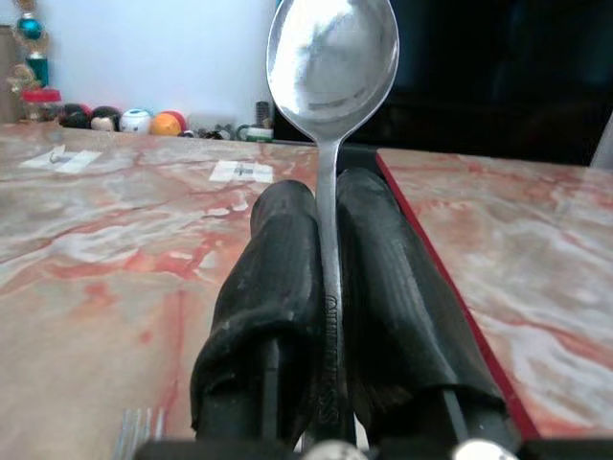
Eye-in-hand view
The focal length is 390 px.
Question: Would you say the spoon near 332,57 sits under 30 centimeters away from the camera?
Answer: yes

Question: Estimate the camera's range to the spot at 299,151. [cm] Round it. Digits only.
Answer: 77

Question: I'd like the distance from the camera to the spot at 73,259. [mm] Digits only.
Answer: 357

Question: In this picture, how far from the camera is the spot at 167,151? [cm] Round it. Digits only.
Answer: 69

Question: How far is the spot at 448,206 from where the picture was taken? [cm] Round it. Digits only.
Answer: 54

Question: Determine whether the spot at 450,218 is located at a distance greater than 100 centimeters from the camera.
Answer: no

